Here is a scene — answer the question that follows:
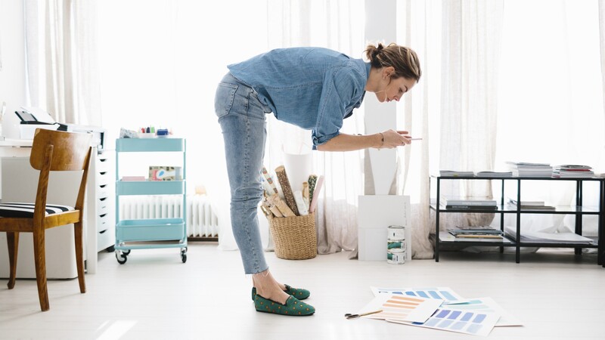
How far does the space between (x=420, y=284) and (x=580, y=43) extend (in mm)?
1970

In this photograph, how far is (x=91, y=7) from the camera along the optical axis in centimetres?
333

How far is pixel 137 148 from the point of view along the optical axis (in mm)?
2893

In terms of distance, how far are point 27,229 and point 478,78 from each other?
2628 mm

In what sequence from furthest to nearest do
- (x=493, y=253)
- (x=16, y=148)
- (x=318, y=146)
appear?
(x=493, y=253)
(x=16, y=148)
(x=318, y=146)

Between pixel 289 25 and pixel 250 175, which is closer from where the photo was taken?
pixel 250 175

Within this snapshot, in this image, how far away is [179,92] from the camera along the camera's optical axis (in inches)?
134

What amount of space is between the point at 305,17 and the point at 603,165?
211cm

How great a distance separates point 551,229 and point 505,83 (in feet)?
3.24

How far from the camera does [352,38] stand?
3.19 m

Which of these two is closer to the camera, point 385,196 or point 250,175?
point 250,175

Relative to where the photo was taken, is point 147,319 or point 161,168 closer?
point 147,319

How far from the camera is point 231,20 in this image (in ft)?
11.2

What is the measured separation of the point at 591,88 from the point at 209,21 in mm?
2552

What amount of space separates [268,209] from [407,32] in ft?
4.65

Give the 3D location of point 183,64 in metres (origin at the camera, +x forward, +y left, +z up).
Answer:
(3.40, 0.83, 0.73)

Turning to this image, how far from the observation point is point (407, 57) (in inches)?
68.6

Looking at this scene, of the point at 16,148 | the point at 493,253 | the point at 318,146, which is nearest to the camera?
the point at 318,146

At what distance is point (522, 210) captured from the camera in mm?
2854

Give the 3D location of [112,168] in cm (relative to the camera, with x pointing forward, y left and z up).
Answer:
(328, 127, 1)

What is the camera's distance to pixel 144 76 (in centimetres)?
348

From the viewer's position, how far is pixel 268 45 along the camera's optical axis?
10.6 feet

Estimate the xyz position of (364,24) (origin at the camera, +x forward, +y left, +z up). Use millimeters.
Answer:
(3143, -395, 932)
